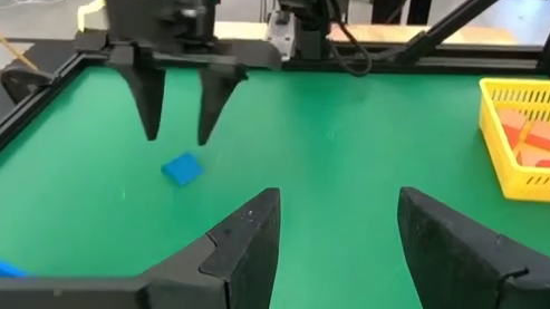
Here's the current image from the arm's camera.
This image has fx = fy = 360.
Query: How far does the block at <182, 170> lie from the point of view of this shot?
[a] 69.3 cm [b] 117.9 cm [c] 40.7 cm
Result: c
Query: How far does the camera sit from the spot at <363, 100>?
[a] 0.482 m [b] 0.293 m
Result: a
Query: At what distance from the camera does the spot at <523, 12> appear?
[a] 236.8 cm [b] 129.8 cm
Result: a
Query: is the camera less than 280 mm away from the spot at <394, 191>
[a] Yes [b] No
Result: b
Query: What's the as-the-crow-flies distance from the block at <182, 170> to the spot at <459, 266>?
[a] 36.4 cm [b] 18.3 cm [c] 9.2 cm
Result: a
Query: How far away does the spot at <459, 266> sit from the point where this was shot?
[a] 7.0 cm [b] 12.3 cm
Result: a
